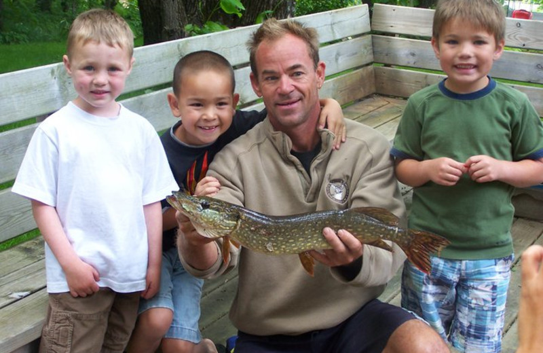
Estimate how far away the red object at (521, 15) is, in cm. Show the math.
Edges: (512, 13), (532, 15)
Actual size ≈ 31.1 cm
Size in the image = sqrt((532 - 512)^2 + (15 - 13)^2) = 20 px
Focal length ≈ 670 px
Depth = focal length * actual size / size in the image = 670 * 31.1 / 20 = 1041.8 cm
